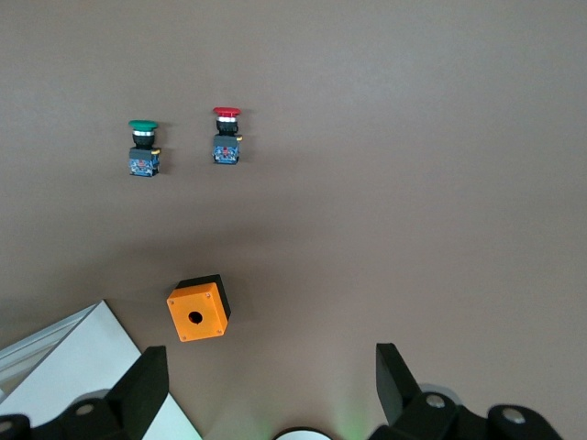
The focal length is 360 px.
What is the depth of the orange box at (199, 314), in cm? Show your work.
Physical size ≈ 9.6 cm
Endpoints: (193, 279), (204, 337)
Apparent size = √((204 - 193)² + (337 - 279)²) = 59 px
Depth = focal length · physical size / apparent size = 360 · 9.6 / 59 = 58.6 cm
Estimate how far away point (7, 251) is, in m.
0.589
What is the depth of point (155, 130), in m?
0.526
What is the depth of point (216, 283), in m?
0.576
